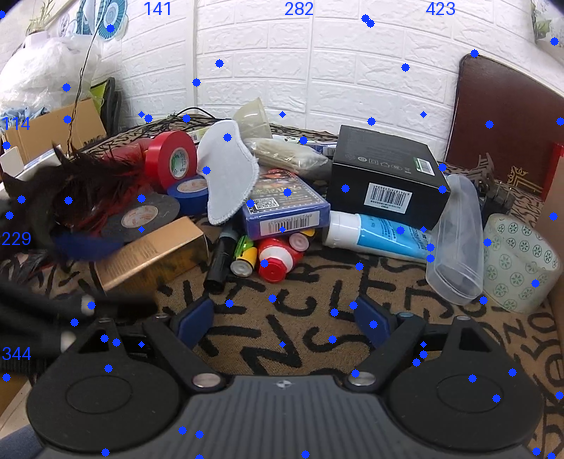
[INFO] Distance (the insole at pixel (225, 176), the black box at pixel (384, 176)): 0.132 metres
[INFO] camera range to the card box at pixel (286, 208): 0.171 metres
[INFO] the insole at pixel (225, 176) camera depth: 0.222 metres
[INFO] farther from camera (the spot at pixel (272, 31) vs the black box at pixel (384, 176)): the spot at pixel (272, 31)
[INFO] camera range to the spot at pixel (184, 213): 0.234 metres
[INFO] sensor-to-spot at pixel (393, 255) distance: 0.188 metres
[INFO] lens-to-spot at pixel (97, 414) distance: 0.036 metres
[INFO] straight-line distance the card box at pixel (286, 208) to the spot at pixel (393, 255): 0.089 metres
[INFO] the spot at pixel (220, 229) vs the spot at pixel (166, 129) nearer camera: the spot at pixel (220, 229)
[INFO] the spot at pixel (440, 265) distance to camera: 0.150 metres
